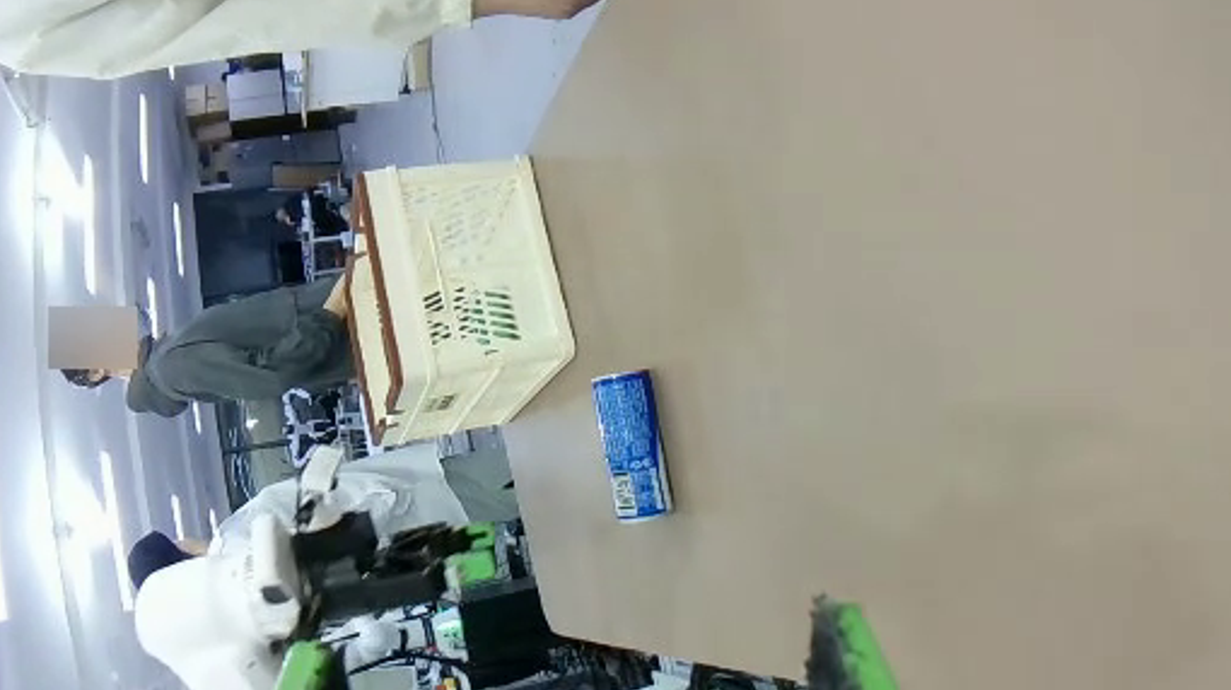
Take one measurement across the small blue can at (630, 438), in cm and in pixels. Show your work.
Actual size ≈ 13.2 cm
Opposite edges: (621, 376), (643, 519)
Apparent size = √((643 − 621)² + (519 − 376)²) = 145 px
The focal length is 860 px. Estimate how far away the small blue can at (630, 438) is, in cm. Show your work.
Depth = focal length × actual size ÷ apparent size = 860 × 13.2 ÷ 145 = 78.3 cm
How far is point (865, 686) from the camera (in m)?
0.11
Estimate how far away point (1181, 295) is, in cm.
28.6
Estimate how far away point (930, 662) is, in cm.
46.8
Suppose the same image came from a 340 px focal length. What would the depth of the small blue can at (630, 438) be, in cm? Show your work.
Depth = focal length × actual size ÷ apparent size = 340 × 13.2 ÷ 145 = 31.0 cm
